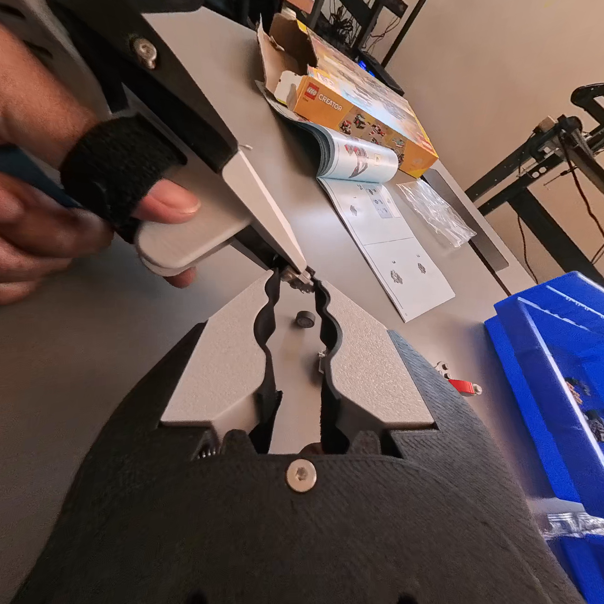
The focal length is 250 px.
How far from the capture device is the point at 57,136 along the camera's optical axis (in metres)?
0.077

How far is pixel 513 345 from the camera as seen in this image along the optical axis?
282mm

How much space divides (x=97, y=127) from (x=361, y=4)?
3.181 meters

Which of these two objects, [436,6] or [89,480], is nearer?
[89,480]

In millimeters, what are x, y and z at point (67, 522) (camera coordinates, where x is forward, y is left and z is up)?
(47, 43, -41)

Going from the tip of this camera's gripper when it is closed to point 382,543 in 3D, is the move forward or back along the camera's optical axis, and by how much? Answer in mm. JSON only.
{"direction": "back", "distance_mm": 110}

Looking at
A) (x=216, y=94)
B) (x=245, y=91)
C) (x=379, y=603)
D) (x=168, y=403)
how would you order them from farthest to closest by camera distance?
(x=245, y=91), (x=216, y=94), (x=168, y=403), (x=379, y=603)

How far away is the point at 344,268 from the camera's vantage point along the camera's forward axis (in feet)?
0.825

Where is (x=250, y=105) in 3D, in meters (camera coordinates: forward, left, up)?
(0.309, 0.063, 0.240)

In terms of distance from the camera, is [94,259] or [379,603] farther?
[94,259]

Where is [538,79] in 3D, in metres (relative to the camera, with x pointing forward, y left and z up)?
(1.818, -1.696, 1.594)

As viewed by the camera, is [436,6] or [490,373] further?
[436,6]

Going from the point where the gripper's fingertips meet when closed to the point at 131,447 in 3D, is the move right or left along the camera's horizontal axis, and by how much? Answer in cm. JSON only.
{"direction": "left", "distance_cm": 3.7}

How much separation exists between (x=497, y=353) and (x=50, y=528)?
403 millimetres

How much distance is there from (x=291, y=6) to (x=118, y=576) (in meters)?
1.310

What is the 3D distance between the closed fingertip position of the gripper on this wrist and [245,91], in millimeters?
306

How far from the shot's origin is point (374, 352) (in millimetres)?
86

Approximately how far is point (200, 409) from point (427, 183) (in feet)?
1.787

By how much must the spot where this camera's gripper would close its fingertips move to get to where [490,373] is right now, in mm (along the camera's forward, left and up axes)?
(135, -216, -96)

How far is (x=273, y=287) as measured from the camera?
0.404ft

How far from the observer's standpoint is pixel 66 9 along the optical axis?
74 mm

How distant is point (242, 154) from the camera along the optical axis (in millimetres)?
105

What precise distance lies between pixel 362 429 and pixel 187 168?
0.117 m

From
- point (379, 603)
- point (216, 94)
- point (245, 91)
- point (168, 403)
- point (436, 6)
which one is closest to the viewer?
point (379, 603)

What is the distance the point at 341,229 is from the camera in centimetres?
28.0

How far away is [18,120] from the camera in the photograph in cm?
7.4

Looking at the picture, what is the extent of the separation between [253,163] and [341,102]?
189 millimetres
